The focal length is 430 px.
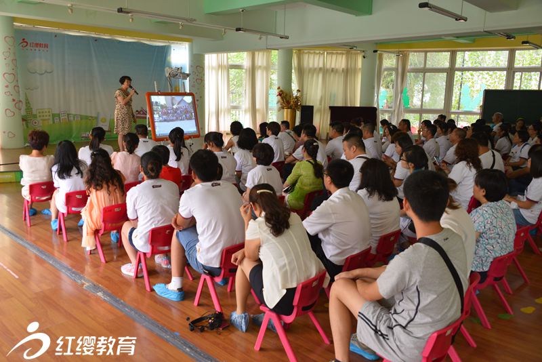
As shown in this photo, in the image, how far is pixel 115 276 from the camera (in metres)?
3.61

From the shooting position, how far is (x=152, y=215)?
330cm

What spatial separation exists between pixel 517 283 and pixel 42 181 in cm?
483

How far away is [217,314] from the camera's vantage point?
2900 millimetres

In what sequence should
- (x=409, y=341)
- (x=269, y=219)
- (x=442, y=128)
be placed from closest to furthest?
(x=409, y=341) < (x=269, y=219) < (x=442, y=128)

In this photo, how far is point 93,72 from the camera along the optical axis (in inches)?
450

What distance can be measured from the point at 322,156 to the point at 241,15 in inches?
199

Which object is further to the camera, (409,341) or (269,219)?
(269,219)

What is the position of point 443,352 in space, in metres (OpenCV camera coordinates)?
(0.77, 0.77, 1.93)

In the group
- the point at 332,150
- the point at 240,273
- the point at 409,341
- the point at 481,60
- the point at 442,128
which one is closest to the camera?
the point at 409,341

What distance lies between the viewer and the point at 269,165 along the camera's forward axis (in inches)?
166

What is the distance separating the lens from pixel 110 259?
3.96 meters

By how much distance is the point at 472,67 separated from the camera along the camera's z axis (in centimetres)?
1328

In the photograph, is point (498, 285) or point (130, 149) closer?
point (498, 285)

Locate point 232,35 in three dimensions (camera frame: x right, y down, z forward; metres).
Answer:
(-0.93, -3.54, 10.52)

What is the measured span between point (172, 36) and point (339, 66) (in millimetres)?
5835

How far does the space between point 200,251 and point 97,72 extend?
10.1 metres

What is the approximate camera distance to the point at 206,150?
309 cm

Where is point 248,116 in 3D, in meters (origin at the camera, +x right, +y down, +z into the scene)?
(-0.73, -2.15, 14.36)

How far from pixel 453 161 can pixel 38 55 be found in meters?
9.51

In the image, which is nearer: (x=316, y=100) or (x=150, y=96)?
(x=150, y=96)

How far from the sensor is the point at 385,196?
3.15 m

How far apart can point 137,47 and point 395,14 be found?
24.7ft
